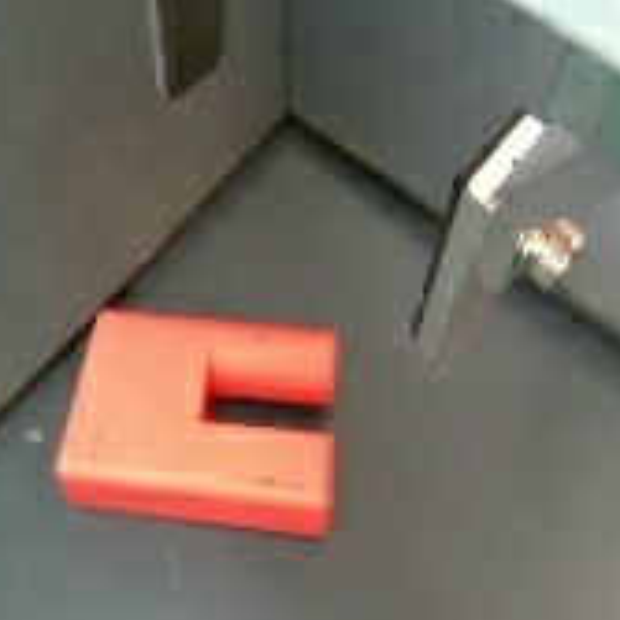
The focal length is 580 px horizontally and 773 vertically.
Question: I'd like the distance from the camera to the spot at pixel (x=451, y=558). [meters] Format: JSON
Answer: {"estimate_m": 0.222}

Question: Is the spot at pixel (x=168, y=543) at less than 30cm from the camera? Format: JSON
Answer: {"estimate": true}

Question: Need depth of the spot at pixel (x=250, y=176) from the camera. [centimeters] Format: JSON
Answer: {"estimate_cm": 31.4}

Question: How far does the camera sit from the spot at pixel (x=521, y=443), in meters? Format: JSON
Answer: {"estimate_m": 0.245}

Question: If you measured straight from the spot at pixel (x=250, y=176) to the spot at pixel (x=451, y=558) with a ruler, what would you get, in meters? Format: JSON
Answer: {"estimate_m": 0.176}

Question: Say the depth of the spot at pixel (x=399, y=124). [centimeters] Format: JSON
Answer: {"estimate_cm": 29.9}

